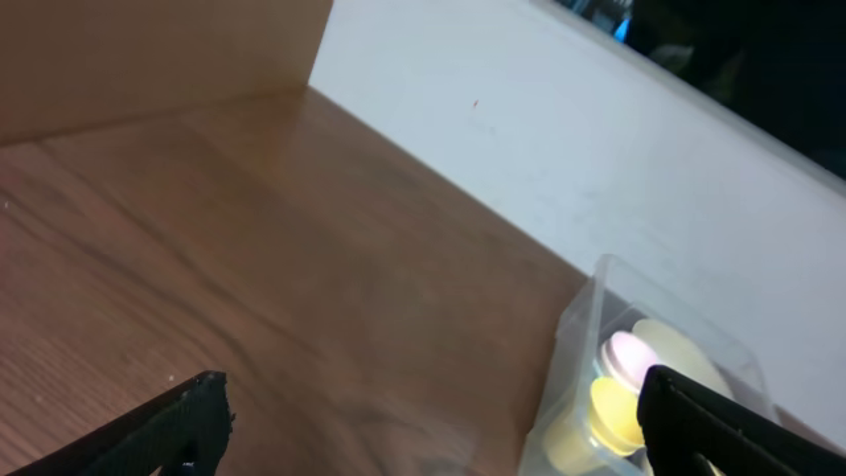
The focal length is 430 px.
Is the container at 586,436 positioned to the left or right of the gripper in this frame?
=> right
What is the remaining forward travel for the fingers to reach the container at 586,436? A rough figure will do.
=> approximately 19 centimetres
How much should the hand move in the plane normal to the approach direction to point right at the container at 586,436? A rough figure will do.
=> 14 centimetres right; 25 centimetres down
